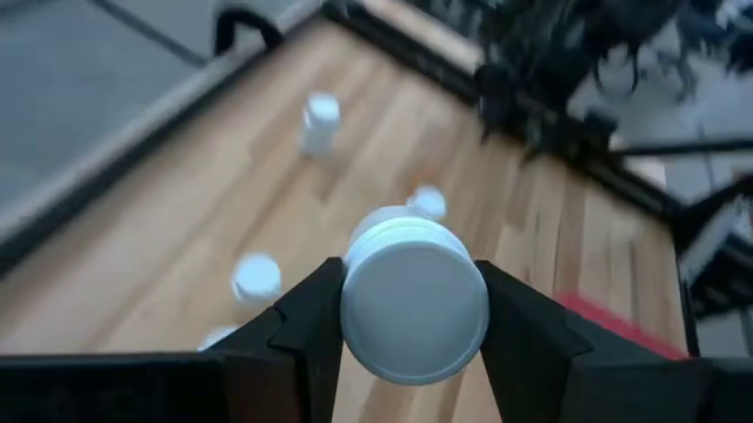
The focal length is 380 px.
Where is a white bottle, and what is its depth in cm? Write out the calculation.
Pixel: (322, 107)
Endpoints: (315, 155), (325, 95)
Size in the image = √((325 - 315)² + (155 - 95)²) = 61 px
Real size ≈ 7.4 cm
Depth = focal length · real size / size in the image = 380 · 7.4 / 61 = 46.1 cm
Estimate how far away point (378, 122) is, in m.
0.56
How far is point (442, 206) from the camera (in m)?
0.43
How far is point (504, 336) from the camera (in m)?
0.08
